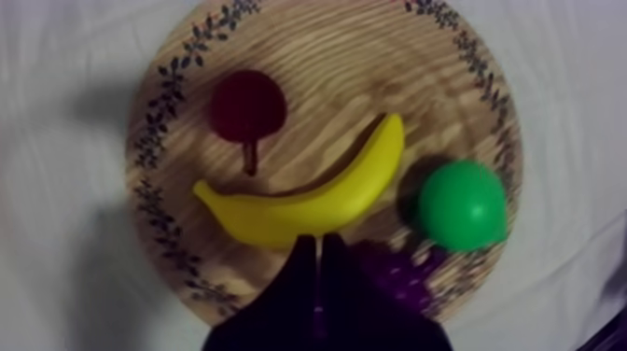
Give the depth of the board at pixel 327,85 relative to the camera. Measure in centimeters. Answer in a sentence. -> The depth of the board at pixel 327,85 is 27 cm.
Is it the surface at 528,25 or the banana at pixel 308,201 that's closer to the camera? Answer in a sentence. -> The nearer to the camera, of the surface at 528,25 and the banana at pixel 308,201, is the banana at pixel 308,201.
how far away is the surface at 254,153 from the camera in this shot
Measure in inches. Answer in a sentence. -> The surface at 254,153 lies at roughly 10 in from the camera.
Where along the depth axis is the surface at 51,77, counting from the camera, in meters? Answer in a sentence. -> Looking through the camera, the surface at 51,77 is about 0.24 m away.
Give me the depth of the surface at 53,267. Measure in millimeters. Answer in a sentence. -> The depth of the surface at 53,267 is 253 mm.
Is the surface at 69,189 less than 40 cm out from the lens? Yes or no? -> yes
